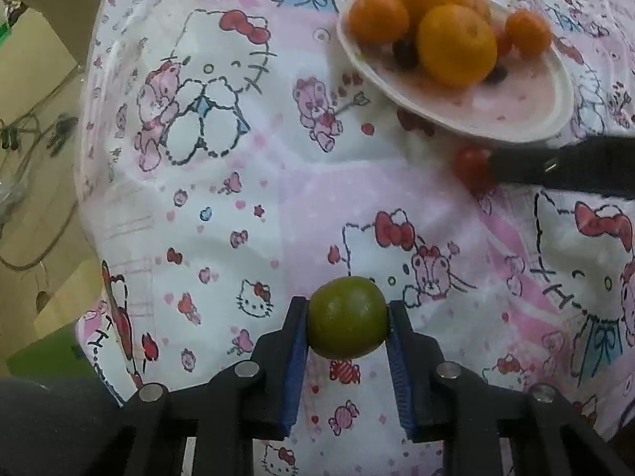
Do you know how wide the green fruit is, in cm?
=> 2.8
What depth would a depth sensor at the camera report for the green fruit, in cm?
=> 10.7
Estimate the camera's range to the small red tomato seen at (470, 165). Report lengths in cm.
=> 17.8
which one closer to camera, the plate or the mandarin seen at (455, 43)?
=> mandarin
